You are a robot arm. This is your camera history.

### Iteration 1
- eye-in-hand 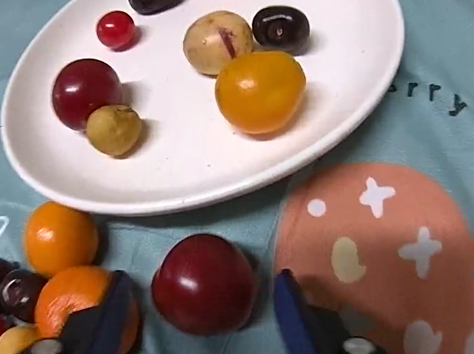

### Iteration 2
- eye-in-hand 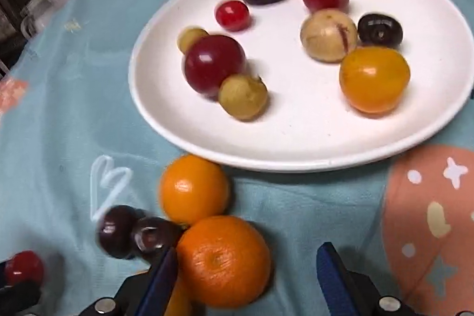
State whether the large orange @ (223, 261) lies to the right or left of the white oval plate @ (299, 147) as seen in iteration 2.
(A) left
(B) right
(A) left
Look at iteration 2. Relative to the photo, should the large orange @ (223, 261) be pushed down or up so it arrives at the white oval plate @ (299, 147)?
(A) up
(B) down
(A) up
